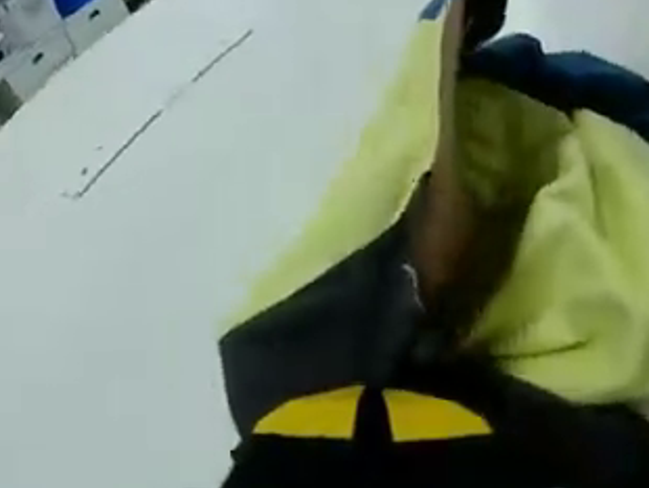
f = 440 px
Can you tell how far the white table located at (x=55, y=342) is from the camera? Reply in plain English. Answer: The white table located at (x=55, y=342) sits about 25.6 cm away.
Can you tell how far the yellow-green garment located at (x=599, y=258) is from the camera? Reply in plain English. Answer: The yellow-green garment located at (x=599, y=258) sits about 12.5 cm away.
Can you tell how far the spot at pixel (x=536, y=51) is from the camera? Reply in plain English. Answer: The spot at pixel (x=536, y=51) sits about 21.8 cm away.
